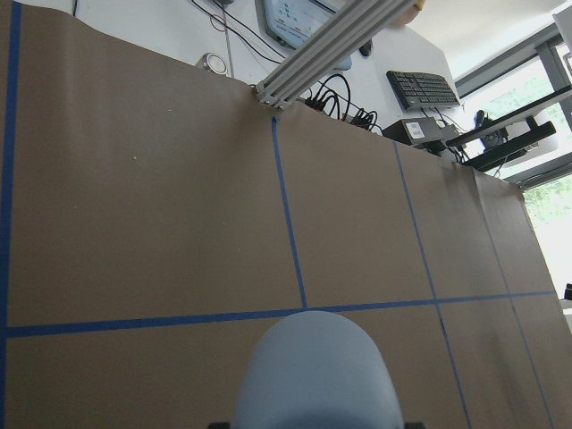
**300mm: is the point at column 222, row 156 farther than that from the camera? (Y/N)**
Y.

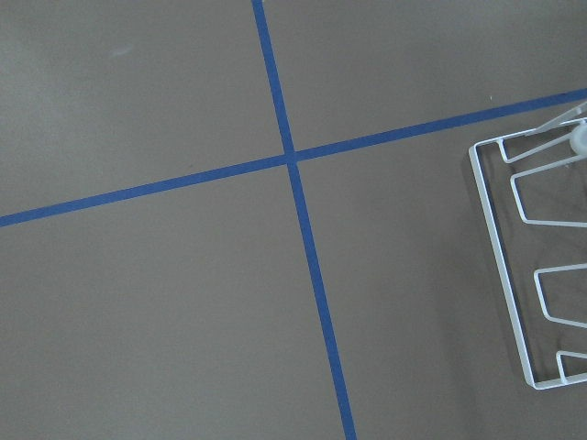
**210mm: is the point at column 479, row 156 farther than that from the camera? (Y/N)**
Y.

